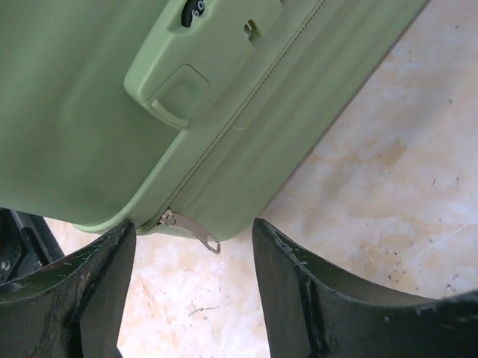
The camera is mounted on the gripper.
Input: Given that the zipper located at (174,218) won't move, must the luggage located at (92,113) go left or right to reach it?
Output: Right
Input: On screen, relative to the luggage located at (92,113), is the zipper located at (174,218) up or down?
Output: Down
